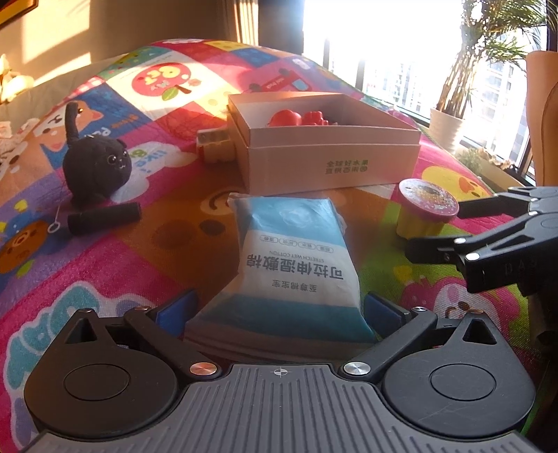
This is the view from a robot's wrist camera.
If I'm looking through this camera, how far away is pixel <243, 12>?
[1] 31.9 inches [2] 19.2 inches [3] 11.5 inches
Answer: 1
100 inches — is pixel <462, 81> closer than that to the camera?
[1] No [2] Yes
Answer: 2
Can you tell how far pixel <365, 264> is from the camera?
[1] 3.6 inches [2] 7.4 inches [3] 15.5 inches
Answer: 2
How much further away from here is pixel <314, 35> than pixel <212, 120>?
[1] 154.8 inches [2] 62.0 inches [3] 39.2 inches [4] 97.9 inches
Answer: 4
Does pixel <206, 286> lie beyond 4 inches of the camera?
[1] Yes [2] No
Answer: 1
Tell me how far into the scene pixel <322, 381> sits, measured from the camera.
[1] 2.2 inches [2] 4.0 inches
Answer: 1
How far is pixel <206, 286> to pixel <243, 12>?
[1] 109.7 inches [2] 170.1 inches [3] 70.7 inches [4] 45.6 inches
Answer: 4
